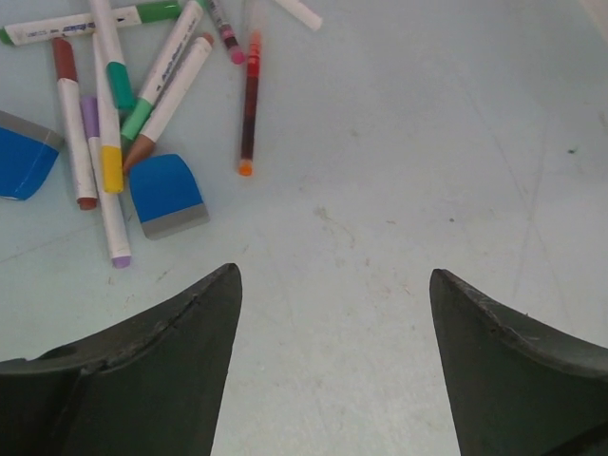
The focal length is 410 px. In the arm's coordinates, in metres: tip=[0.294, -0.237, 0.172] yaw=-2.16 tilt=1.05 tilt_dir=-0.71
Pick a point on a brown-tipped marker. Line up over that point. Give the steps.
Brown-tipped marker: pixel (143, 146)
Where the gripper would land: (291, 287)
Offset right in the picture ~ -0.107 m
Offset up in the picture ~ 0.097 m
Picture right, in the arm's axes = (cos(yaw), sin(yaw)) = (cos(-2.16), sin(-2.16)) = (-0.556, -0.831)
Picture up, in the arm's axes = (-sin(yaw), cos(yaw)) = (0.831, -0.556)
Move = offset right * picture right + offset up * picture up = -0.107 * (-0.556, -0.831) + 0.097 * (0.831, -0.556) = (0.140, 0.035) m
New position = tip + move = (0.294, -0.237) + (0.140, 0.035) = (0.434, -0.202) m
Distance to move = sqrt(0.140**2 + 0.035**2) = 0.144 m
Lined up before the move (within 0.02 m)? 0.144 >= 0.02, so no
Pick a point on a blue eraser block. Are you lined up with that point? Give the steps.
Blue eraser block: pixel (11, 146)
Where the gripper would land: (291, 287)
Offset right in the picture ~ -0.183 m
Offset up in the picture ~ 0.089 m
Picture right, in the arm's axes = (cos(yaw), sin(yaw)) = (cos(-2.16), sin(-2.16)) = (-0.556, -0.831)
Picture up, in the arm's axes = (-sin(yaw), cos(yaw)) = (0.831, -0.556)
Move = offset right * picture right + offset up * picture up = -0.183 * (-0.556, -0.831) + 0.089 * (0.831, -0.556) = (0.176, 0.103) m
New position = tip + move = (0.294, -0.237) + (0.176, 0.103) = (0.470, -0.134) m
Distance to move = sqrt(0.176**2 + 0.103**2) = 0.204 m
Lined up (within 0.02 m)? 0.204 >= 0.02, so no
